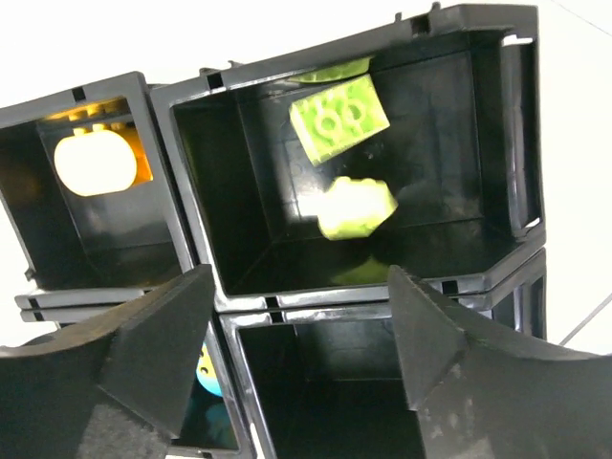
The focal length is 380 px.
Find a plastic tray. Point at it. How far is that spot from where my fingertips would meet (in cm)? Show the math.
Where the fingertips would meet: pixel (299, 275), depth ≈ 14.9 cm
Plastic tray: pixel (453, 74), depth ≈ 21.4 cm
Ahead = object depth − fingertip depth = 21.4 − 14.9 = 6.5 cm
Right of the fingertips ≈ 8.6 cm
Down from the fingertips ≈ -10.7 cm
Total distance = √(ahead² + right² + down²) = √(6.5² + 8.6² + (-10.7)²) = 15.2 cm
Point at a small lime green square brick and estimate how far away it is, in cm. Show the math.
Pixel: (338, 117)
Edges: (299, 136), (379, 103)
Apparent size = √((379 − 299)² + (136 − 103)²) = 87 px
Actual size ≈ 4.9 cm
Distance = focal length × actual size / apparent size = 380 × 4.9 / 87 = 21.4 cm
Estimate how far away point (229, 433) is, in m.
0.257
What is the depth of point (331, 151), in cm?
21.4
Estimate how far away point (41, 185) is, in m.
0.284
